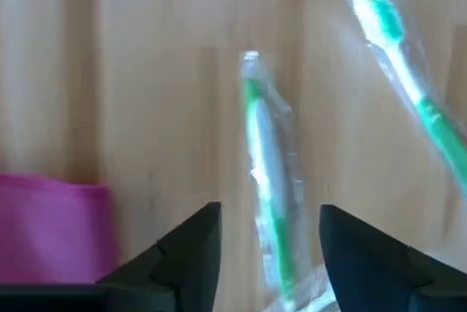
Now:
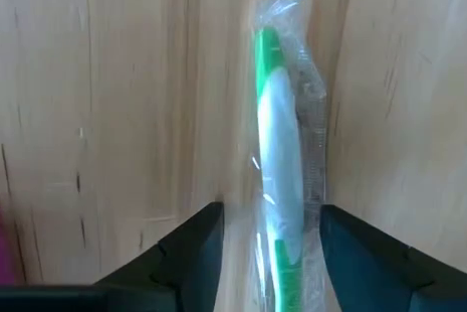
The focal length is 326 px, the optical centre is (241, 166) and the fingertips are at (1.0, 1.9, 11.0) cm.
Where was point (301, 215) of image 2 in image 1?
[285, 191]
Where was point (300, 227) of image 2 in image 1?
[285, 198]
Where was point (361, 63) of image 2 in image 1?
[310, 93]
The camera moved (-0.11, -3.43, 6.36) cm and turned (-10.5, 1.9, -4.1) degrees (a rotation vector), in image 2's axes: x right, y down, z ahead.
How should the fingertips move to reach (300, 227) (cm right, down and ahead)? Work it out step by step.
Same point in image 1: (285, 198)
Lens distortion: small
Corrected for the turn = (285, 198) rotated by (10.5, -1.9, 4.1) degrees = (274, 141)
Shift in y = 141 - 227 = -86 px
Pixels from centre = 141 - 166 = -25 px
Depth = (focal length * move down - pixels from centre * move ahead) / shift = (326 * (-3.43) - (-25) * 6.36) / (-86) = (-1118.18 - (-159)) / (-86) = -959.18 / (-86) = 11.2 cm
Right of the camera = (x - centre x) * depth / focal length = (300 - 241) * 11.2 / 326 = 2.0 cm
Down from the camera = (y - centre y) * depth / focal length = (227 - 166) * 11.2 / 326 = 2.1 cm
From the fingertips = (right, down, depth) - fingertips = (2.0, 2.1, 11.2) - (1.0, 1.9, 11.0) = (1.0, 0.2, 0.2) cm
Between the fingers? yes
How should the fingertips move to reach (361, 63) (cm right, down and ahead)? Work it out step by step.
Same point in image 1: (310, 93)
Lens distortion: small
Corrected for the turn = (310, 93) rotated by (10.5, -1.9, 4.1) degrees = (310, 33)
Shift in x = 310 - 361 = -51 px
Pixels from centre = 310 - 241 = 69 px
Depth = (focal length * move right - pixels from centre * move ahead) / shift = (326 * (-0.11) - 69 * 6.36) / (-51) = (-35.86 - 438.84) / (-51) = -474.7 / (-51) = 9.3 cm
Right of the camera = (x - centre x) * depth / focal length = (361 - 241) * 9.3 / 326 = 3.4 cm
Down from the camera = (y - centre y) * depth / focal length = (63 - 166) * 9.3 / 326 = -2.9 cm
From the fingertips = (right, down, depth) - fingertips = (3.4, -2.9, 9.3) - (1.0, 1.9, 11.0) = (2.4, -4.8, -1.7) cm
Between the fingers? no
